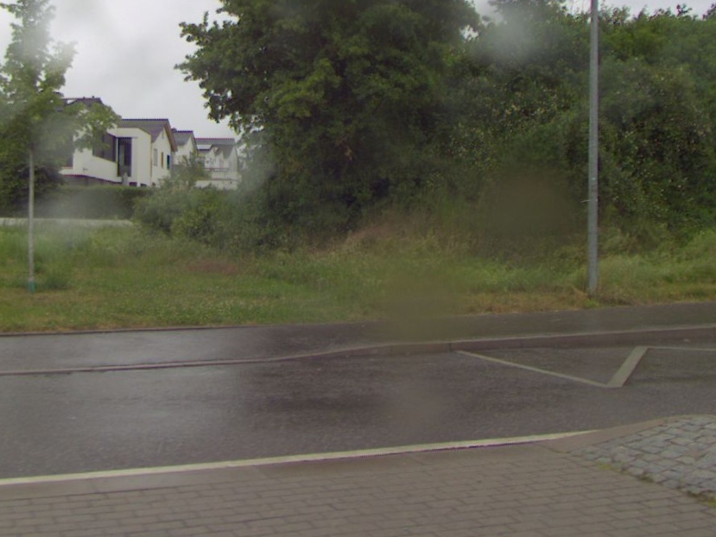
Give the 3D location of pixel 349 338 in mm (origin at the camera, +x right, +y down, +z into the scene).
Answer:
(-137, 808, 10414)

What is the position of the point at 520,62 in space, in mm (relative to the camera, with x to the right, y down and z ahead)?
(3928, -4947, 22055)

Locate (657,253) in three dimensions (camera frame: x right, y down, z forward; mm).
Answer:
(5535, -311, 17628)

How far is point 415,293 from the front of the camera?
14019mm

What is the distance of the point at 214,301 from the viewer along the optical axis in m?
12.7

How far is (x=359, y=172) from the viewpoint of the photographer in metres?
20.7

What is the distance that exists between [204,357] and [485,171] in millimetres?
12033

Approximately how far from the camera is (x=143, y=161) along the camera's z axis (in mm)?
62371

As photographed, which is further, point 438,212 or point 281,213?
point 281,213

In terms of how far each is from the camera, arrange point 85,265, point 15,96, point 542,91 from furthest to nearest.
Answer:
point 542,91 > point 85,265 > point 15,96

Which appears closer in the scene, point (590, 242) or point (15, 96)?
point (15, 96)

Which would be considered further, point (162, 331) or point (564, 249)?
point (564, 249)

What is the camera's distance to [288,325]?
38.1 feet

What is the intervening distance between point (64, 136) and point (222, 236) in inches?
370

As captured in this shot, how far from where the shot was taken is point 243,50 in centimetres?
1972

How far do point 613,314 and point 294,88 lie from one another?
835 cm

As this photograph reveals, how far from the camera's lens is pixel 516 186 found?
19611 millimetres

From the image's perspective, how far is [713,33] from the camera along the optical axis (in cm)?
2233

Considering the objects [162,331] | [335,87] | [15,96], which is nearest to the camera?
[162,331]

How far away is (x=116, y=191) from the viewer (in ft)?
151

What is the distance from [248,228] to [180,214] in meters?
5.54

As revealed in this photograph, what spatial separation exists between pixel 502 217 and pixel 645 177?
3.51 metres

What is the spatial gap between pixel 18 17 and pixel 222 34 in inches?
316
